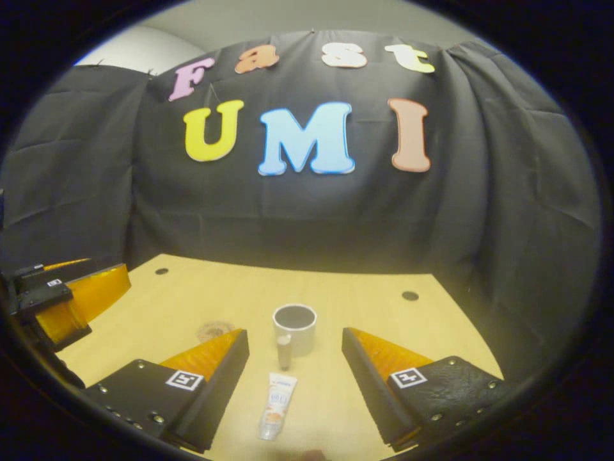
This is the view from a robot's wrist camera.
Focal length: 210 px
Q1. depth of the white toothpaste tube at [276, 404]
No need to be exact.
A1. Around 19cm.

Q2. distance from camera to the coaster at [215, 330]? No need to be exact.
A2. Around 35cm.

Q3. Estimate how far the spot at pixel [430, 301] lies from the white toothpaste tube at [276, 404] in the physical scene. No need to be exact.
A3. Around 47cm.

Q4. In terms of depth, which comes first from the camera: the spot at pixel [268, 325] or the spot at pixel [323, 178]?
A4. The spot at pixel [268, 325].

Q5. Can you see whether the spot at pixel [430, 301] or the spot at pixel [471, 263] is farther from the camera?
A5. The spot at pixel [471, 263].

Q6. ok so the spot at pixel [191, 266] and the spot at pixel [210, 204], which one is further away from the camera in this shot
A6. The spot at pixel [210, 204].

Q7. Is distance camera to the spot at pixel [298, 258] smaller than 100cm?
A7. Yes.

